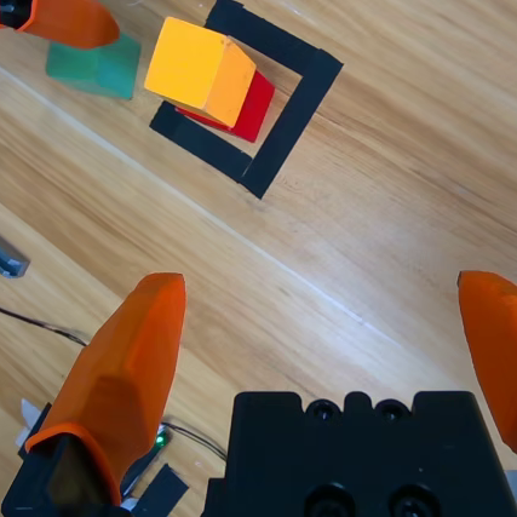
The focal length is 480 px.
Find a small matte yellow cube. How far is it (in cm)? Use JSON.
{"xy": [200, 69], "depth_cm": 24.1}
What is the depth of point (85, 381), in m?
0.093
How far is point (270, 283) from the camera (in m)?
0.321
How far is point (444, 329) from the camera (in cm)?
29.2
